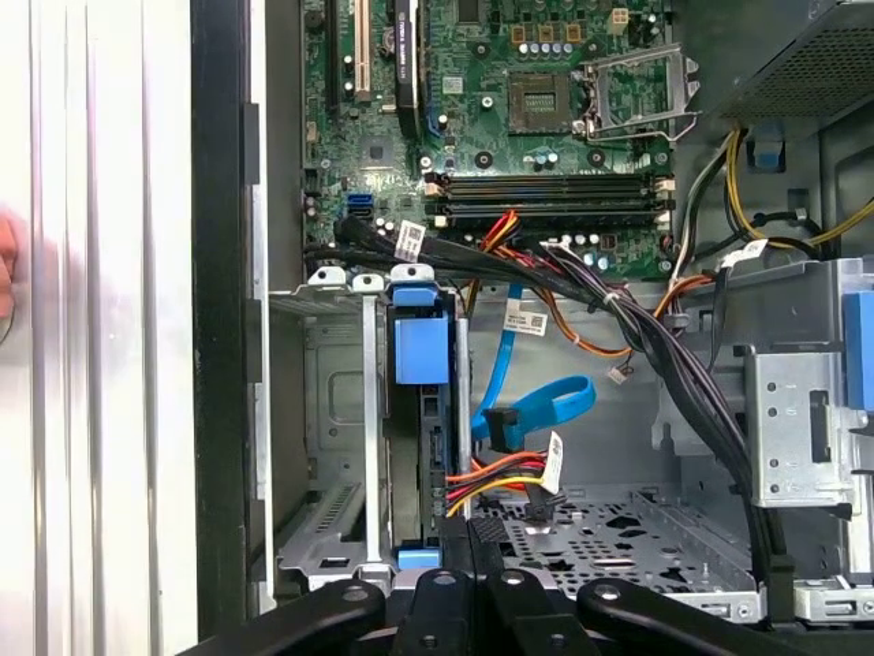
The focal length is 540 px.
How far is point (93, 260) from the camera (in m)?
0.380
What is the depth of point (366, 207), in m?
0.354
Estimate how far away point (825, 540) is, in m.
0.223
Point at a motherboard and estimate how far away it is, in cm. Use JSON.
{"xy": [459, 112], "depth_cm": 36.2}
